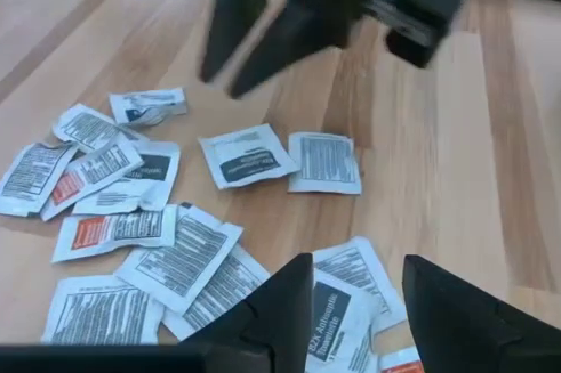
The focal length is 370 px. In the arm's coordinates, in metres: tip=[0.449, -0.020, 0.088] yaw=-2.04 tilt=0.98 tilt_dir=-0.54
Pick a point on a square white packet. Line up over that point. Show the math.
Square white packet: pixel (93, 234)
Spot straight below the gripper: (323, 348)
Gap right in the picture: about -0.129 m
Gap up in the picture: about 0.055 m
Picture right, in the arm's axes = (cos(yaw), sin(yaw)) = (cos(-2.04), sin(-2.04)) = (-0.452, -0.892)
Picture up, in the arm's axes = (-sin(yaw), cos(yaw)) = (0.892, -0.452)
Move = gap right * picture right + gap up * picture up = -0.129 * (-0.452, -0.892) + 0.055 * (0.892, -0.452) = (0.107, 0.090) m
Goal = tip + move = (0.449, -0.020) + (0.107, 0.090) = (0.556, 0.070) m
Length of the move = sqrt(0.107^2 + 0.090^2) = 0.140 m
Already lined up (within 0.02 m)? 0.140 >= 0.02, so no
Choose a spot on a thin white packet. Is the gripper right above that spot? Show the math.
Thin white packet: pixel (103, 313)
Spot straight below the gripper: (323, 348)
Gap right in the picture: about -0.108 m
Gap up in the picture: about 0.011 m
Picture right, in the arm's axes = (cos(yaw), sin(yaw)) = (cos(-2.04), sin(-2.04)) = (-0.452, -0.892)
Picture up, in the arm's axes = (-sin(yaw), cos(yaw)) = (0.892, -0.452)
Move = gap right * picture right + gap up * picture up = -0.108 * (-0.452, -0.892) + 0.011 * (0.892, -0.452) = (0.059, 0.091) m
Goal = tip + move = (0.449, -0.020) + (0.059, 0.091) = (0.508, 0.071) m
Length of the move = sqrt(0.059^2 + 0.091^2) = 0.108 m
Lined up (within 0.02 m)? 0.108 >= 0.02, so no
